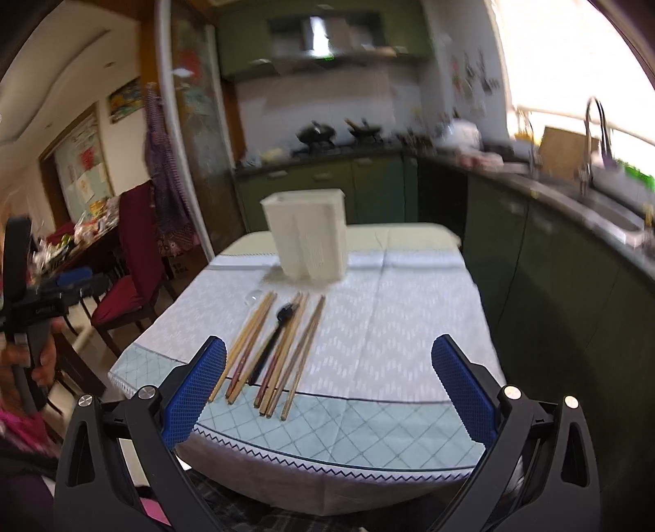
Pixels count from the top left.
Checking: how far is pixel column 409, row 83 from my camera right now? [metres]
1.829 m
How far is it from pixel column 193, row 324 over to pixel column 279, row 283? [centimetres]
18.9 cm
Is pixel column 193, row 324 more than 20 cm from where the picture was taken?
yes
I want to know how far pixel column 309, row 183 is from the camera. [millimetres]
1801 mm
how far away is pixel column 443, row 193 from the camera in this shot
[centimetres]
124.0 cm
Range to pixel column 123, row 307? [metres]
0.990 m
